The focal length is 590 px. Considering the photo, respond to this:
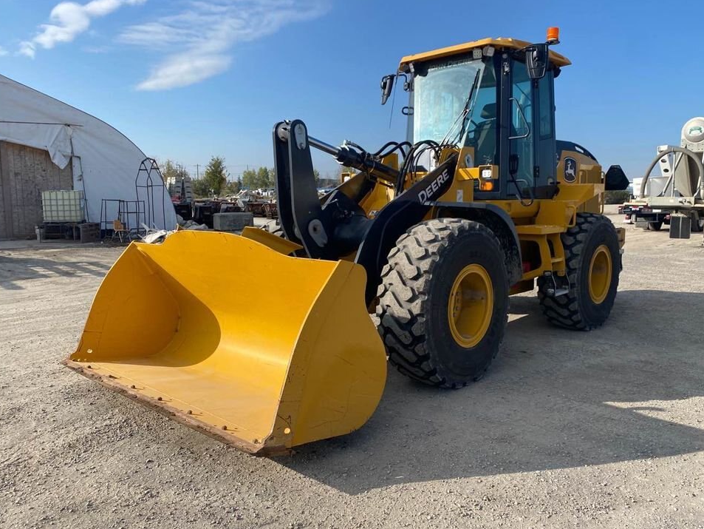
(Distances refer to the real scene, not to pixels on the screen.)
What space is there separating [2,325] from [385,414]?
4.84 metres

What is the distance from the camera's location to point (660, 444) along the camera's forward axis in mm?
3407

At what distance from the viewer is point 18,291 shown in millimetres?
8829

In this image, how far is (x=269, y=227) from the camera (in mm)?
5775

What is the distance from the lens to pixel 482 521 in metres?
2.62

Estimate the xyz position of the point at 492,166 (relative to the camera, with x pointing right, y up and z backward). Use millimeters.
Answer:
(1213, 843, -5111)

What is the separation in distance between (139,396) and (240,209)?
22.4 m

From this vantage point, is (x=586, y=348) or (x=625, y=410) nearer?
(x=625, y=410)

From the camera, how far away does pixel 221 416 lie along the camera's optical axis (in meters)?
3.20

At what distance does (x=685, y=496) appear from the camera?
2835mm

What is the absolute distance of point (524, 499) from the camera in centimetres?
281

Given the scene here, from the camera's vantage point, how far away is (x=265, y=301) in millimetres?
4018

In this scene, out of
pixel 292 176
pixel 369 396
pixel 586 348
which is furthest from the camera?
pixel 586 348

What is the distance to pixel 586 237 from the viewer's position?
6.05 m

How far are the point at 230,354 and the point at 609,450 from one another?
252 centimetres

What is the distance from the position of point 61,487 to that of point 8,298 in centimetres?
633

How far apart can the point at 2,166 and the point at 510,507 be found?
17.9 metres

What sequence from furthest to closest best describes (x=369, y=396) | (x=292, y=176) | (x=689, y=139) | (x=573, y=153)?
(x=689, y=139) → (x=573, y=153) → (x=292, y=176) → (x=369, y=396)

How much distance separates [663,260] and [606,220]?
718 cm

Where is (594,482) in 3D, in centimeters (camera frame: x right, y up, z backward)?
(122, -109, -297)

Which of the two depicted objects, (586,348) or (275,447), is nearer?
(275,447)

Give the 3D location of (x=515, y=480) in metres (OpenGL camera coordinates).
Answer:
(0.83, -1.09, -2.98)

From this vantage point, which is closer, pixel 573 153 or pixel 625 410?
pixel 625 410
